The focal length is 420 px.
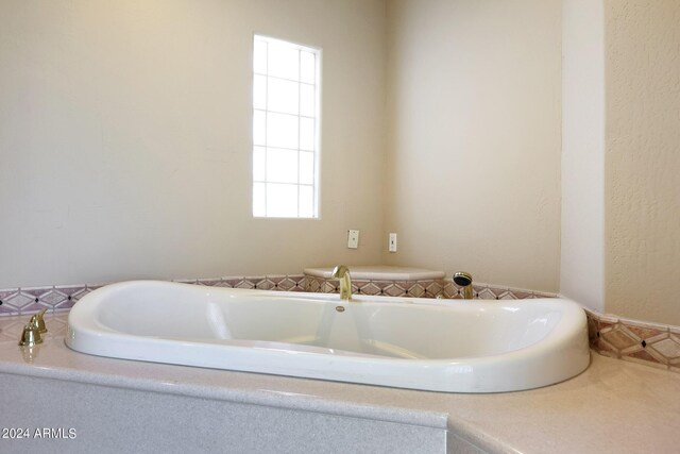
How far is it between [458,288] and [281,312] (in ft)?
3.04

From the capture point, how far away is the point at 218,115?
224cm

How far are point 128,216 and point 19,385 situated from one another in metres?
1.00

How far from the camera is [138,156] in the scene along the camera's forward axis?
2043mm

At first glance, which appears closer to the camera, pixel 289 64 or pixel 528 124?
pixel 528 124

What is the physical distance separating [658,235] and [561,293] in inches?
22.3

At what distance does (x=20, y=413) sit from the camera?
1.16 meters

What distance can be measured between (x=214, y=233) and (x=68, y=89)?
92cm

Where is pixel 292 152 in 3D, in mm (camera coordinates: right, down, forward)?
(-288, -453, 2562)

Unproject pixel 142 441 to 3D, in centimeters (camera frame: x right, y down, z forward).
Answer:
(-49, 54, 105)

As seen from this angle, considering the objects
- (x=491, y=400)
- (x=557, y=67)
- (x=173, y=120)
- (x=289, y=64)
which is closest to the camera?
(x=491, y=400)

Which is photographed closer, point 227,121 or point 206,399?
point 206,399

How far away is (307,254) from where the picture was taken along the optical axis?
8.23 feet

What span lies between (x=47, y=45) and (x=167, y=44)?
0.51 m

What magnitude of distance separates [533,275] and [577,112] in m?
0.72

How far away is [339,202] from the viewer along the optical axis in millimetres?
2627

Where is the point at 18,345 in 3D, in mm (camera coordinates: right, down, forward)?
(-1024, 376, 1342)

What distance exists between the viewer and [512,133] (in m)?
1.98

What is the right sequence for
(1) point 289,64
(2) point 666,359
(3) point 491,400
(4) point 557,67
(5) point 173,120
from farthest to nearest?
(1) point 289,64 → (5) point 173,120 → (4) point 557,67 → (2) point 666,359 → (3) point 491,400

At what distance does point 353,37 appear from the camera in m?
2.67

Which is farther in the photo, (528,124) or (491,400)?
(528,124)

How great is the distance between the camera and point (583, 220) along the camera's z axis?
1531mm

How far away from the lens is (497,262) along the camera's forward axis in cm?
204
